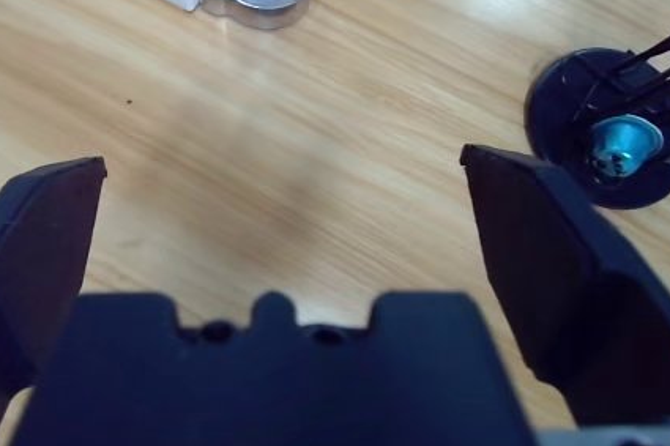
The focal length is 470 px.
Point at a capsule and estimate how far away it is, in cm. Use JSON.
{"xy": [620, 142], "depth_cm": 27.1}
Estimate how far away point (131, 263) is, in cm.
28.0
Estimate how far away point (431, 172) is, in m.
0.300
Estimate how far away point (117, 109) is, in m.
0.301
